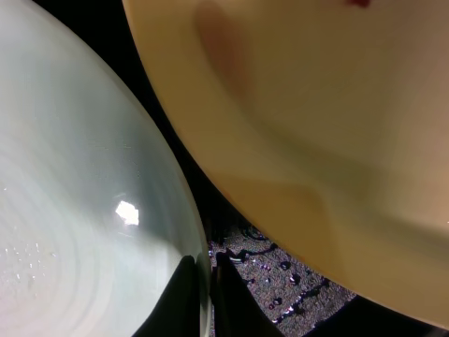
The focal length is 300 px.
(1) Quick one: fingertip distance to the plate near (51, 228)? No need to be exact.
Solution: About 5 centimeters from the plate near (51, 228).
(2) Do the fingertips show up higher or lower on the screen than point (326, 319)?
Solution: In the picture, the fingertips appear higher than point (326, 319).
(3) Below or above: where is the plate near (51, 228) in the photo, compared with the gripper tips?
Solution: The plate near (51, 228) appears above the gripper tips in the photo.
